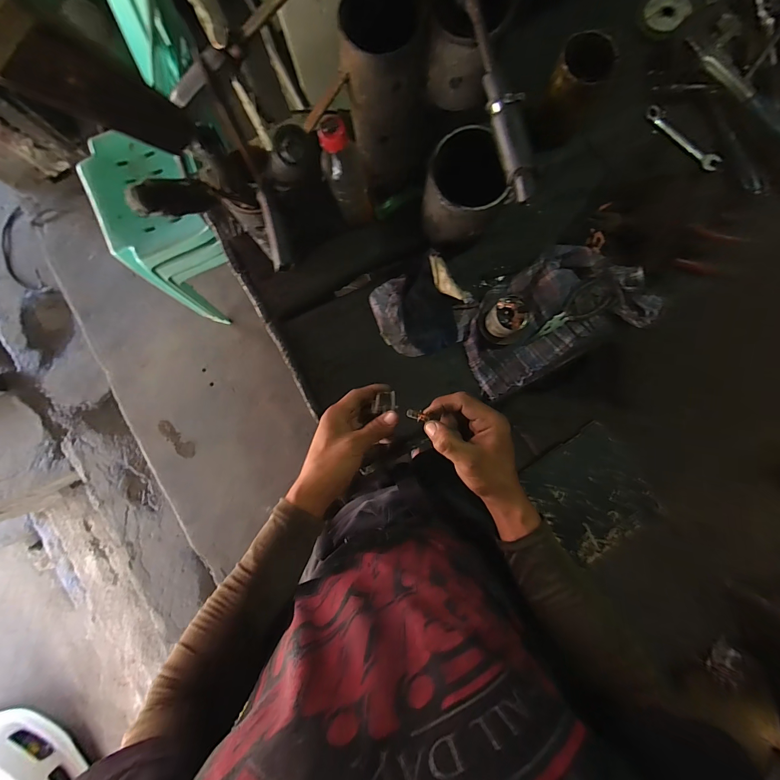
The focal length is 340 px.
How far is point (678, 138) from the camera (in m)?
0.55
